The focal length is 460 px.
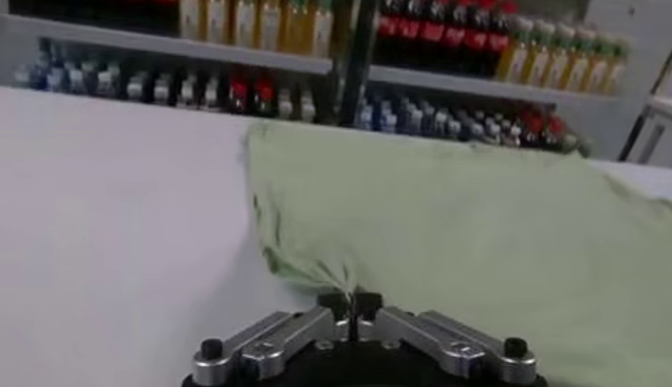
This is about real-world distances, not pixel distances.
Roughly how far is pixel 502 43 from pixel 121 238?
4.391ft

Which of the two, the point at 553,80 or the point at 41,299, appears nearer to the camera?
the point at 41,299

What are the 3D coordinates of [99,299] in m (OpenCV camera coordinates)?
(-0.167, 0.075, 0.318)

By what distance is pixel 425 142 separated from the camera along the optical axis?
2.207 ft

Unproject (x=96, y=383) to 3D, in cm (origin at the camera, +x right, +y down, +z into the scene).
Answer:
(-14.1, 11.2, 26.5)

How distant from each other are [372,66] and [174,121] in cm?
86.5

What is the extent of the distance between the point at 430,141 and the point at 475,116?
1039 mm

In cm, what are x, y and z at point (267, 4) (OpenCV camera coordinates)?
(-18.8, -51.8, 124.8)

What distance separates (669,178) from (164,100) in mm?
1206

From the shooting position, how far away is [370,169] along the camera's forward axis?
0.568 m

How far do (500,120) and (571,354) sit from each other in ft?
4.553

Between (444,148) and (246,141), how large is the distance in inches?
11.30

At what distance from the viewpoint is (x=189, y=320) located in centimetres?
31.8

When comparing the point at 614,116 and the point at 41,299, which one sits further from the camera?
the point at 614,116

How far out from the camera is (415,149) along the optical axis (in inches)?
25.37

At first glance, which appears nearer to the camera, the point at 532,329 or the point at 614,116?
the point at 532,329

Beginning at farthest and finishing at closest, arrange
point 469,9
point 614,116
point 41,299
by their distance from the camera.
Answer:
1. point 614,116
2. point 469,9
3. point 41,299

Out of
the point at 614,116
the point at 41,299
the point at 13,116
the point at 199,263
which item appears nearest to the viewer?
the point at 41,299

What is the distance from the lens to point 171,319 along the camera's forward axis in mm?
317

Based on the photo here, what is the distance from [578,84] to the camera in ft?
4.974

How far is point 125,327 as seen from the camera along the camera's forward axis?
0.302 meters

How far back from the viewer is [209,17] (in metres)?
1.234

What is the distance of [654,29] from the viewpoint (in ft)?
4.778
